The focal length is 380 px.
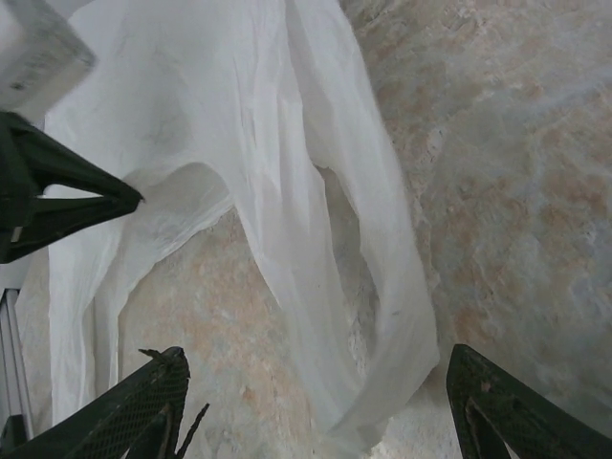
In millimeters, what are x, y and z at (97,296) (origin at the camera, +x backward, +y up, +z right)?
(-289, -52, -166)

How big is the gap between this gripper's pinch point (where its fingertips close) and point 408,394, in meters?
0.043

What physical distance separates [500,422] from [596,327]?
47 mm

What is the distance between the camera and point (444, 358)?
0.117m

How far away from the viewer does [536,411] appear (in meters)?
0.061

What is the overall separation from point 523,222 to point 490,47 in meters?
0.064

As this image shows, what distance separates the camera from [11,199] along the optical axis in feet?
0.494

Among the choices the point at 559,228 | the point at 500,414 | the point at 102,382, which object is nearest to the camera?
the point at 500,414

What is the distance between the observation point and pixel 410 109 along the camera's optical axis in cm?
14.5

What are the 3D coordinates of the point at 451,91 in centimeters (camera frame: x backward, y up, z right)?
(-13.4, 5.0, 5.1)

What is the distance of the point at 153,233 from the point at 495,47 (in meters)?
0.222

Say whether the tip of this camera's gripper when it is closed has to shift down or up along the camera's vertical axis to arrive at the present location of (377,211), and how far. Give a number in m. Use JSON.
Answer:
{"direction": "up", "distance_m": 0.041}

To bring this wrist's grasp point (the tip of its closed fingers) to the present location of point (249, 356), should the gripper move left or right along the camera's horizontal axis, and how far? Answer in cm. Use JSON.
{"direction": "left", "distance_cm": 3.0}

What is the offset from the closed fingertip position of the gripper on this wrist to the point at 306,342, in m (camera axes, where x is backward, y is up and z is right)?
(-0.048, -0.008, -0.003)

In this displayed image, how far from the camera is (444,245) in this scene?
125mm

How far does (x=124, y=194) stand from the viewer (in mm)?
230

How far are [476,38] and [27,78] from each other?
0.581ft

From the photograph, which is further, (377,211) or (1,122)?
(1,122)

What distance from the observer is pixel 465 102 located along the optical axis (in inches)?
5.12

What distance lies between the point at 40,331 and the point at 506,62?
463mm

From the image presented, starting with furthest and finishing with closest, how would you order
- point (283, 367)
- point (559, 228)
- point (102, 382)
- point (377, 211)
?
point (102, 382)
point (283, 367)
point (377, 211)
point (559, 228)

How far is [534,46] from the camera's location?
119 mm

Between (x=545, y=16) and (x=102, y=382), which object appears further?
(x=102, y=382)

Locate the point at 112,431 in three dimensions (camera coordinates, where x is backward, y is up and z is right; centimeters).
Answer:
(-6.2, -3.4, -3.3)

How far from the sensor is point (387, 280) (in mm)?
120

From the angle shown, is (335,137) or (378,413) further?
(335,137)

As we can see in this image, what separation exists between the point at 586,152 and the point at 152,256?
242mm
